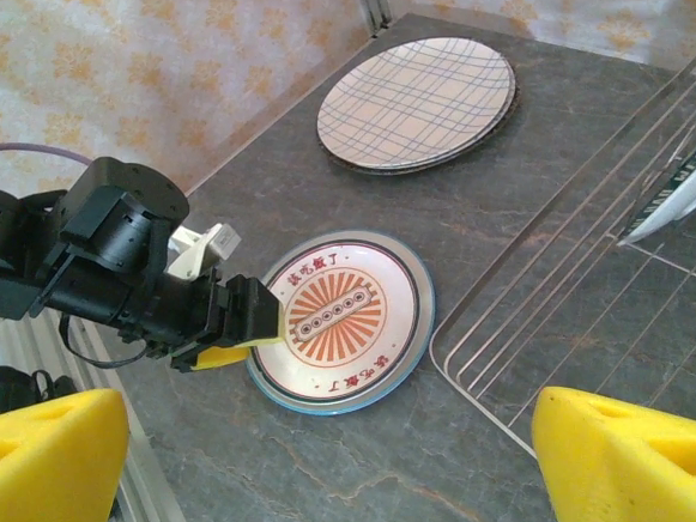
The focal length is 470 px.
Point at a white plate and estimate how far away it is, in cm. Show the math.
Location: (415, 105)
Opposite edges: (318, 134), (513, 74)
Span in the image = √((513 - 318)² + (134 - 74)²) = 204 px
Actual span ≈ 25.5 cm
Depth = focal length · actual span / span in the image = 470 · 25.5 / 204 = 58.8 cm
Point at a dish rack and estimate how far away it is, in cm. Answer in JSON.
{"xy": [572, 309], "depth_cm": 41.2}
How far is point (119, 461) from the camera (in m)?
0.091
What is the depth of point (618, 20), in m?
0.543
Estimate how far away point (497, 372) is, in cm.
40.3
